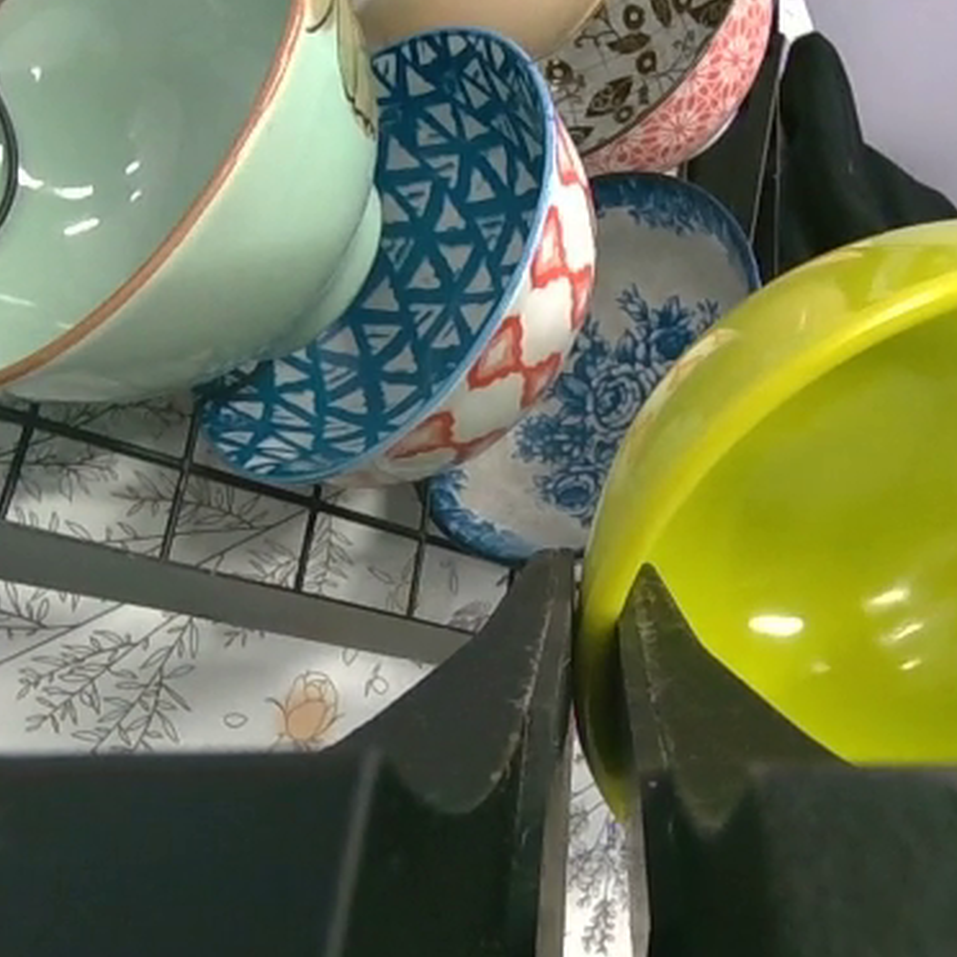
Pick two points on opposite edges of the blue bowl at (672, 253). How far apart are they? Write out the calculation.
True size ≈ 11.9 cm
Opposite edges: (500, 556), (700, 188)
Size in the image = √((700 − 500)² + (556 − 188)²) = 419 px
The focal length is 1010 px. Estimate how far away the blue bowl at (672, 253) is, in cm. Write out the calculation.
Depth = focal length × true size / size in the image = 1010 × 11.9 / 419 = 28.7 cm
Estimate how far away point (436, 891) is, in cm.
4.8
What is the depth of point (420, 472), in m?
0.225
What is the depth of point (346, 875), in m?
0.038
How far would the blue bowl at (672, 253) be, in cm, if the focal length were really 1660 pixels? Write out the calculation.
Depth = focal length × true size / size in the image = 1660 × 11.9 / 419 = 47.1 cm
